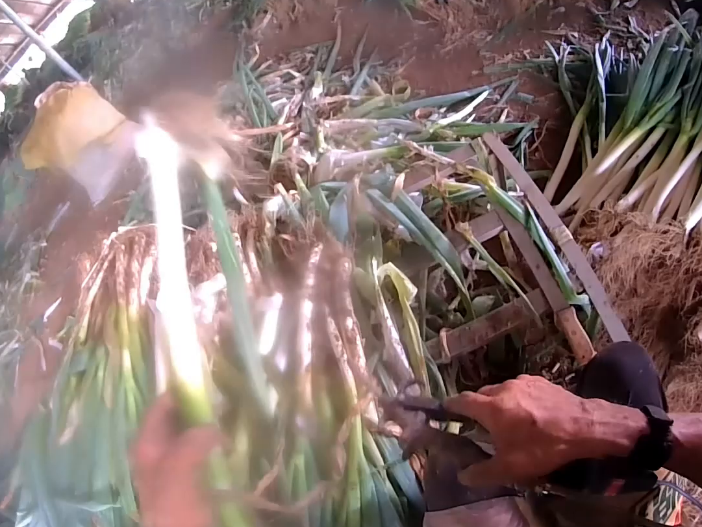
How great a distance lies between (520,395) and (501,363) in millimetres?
529

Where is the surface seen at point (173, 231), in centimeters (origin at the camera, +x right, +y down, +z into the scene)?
(-17.2, -3.3, 36.3)

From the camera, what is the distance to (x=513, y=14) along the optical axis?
120.5cm

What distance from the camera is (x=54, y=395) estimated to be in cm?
52.9

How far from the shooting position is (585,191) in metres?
0.807

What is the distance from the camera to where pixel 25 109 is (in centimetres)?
462.1

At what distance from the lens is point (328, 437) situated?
506mm

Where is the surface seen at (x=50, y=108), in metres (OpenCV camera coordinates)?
(-1.305, -0.726, 1.319)

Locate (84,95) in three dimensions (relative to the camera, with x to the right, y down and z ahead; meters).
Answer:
(-1.209, -0.816, 1.448)

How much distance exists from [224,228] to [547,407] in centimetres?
51.2

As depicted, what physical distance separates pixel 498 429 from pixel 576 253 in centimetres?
40.8

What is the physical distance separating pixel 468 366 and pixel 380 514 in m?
0.425

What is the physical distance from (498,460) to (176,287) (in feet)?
1.084

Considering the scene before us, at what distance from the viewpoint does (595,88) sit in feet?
3.002

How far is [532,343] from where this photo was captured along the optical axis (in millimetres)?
777

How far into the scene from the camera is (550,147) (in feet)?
3.173

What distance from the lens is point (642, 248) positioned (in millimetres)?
613
